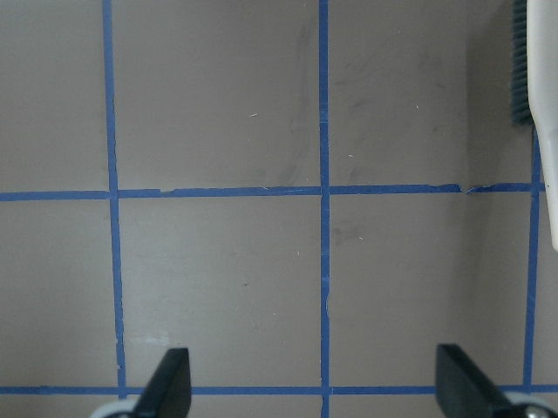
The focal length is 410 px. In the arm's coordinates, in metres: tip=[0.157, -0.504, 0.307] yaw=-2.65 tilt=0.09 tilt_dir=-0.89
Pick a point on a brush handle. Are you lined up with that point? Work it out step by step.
Brush handle: pixel (543, 83)
Going straight down, the gripper lands at: (298, 256)
Gap right in the picture ≈ 0.242 m
Gap up in the picture ≈ 0.172 m
Picture right, in the arm's axes = (cos(yaw), sin(yaw)) = (cos(-2.65), sin(-2.65)) = (-0.882, -0.472)
Picture up, in the arm's axes = (-sin(yaw), cos(yaw)) = (0.472, -0.882)
Move = gap right × picture right + gap up × picture up = 0.242 × (-0.882, -0.472) + 0.172 × (0.472, -0.882) = (-0.132, -0.266) m
Target = tip + move = (0.157, -0.504) + (-0.132, -0.266) = (0.025, -0.770) m
Length of the move = √((-0.132)² + (-0.266)²) = 0.297 m
Lined up (within 0.02 m)? 0.297 ≥ 0.02, so no
